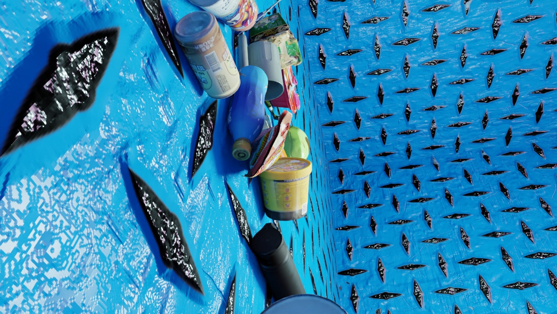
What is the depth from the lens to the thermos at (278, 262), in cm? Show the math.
Edge pixels: (266, 223), (298, 294)
Physical size across the line of sight ≈ 15.9 cm
Size in pixels = sqrt((298 - 266)^2 + (294 - 223)^2) = 78 px
Focal length ≈ 400 px
Depth = focal length * physical size / size in pixels = 400 * 15.9 / 78 = 81.5 cm
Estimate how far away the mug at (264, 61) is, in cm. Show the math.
Edge pixels: (239, 34), (277, 97)
Physical size across the line of sight ≈ 15.8 cm
Size in pixels = sqrt((277 - 239)^2 + (97 - 34)^2) = 74 px
Depth = focal length * physical size / size in pixels = 400 * 15.8 / 74 = 85.4 cm
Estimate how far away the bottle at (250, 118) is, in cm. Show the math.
Edge pixels: (256, 66), (237, 160)
Physical size across the line of sight ≈ 17.1 cm
Size in pixels = sqrt((256 - 237)^2 + (160 - 66)^2) = 96 px
Depth = focal length * physical size / size in pixels = 400 * 17.1 / 96 = 71.3 cm
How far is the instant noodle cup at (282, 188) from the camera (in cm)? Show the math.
Edge pixels: (285, 157), (285, 220)
Physical size across the line of sight ≈ 13.7 cm
Size in pixels = 220 - 157 = 63 px
Depth = focal length * physical size / size in pixels = 400 * 13.7 / 63 = 87.0 cm
